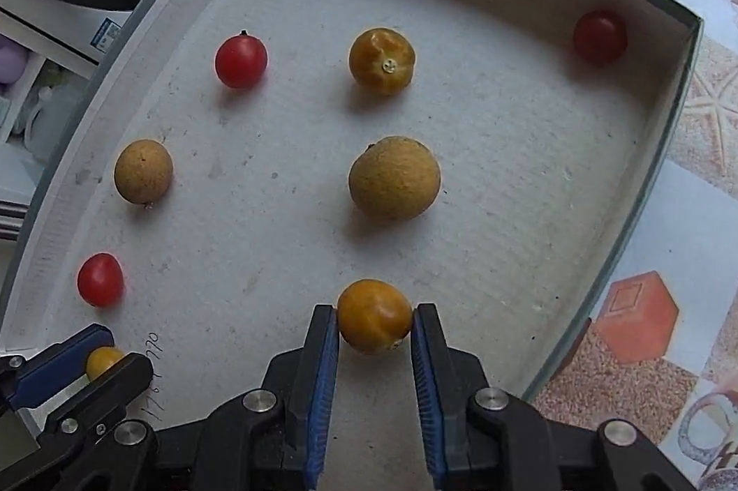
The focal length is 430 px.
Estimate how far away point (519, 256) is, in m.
0.132
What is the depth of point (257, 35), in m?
0.175
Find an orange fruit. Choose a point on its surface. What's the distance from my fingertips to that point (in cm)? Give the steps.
Where the fingertips would meet: pixel (375, 329), depth: about 12.9 cm
Orange fruit: pixel (374, 316), depth: about 11.5 cm
Ahead = object depth - fingertip depth = 11.5 - 12.9 = -1.4 cm
Right of the fingertips: about 0.0 cm
Down from the fingertips: about -0.8 cm
Distance = sqrt(ahead^2 + right^2 + down^2) = sqrt((-1.4)^2 + 0.0^2 + (-0.8)^2) = 1.6 cm
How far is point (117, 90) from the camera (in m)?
0.173
